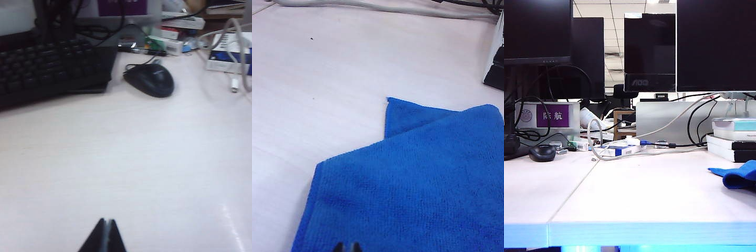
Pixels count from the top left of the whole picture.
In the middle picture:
side shift to align with the rag at pixel (434,195): Right by 5.1 centimeters.
remaining stroke from the jaw tips to the rag at pixel (434,195): 8.2 centimeters.
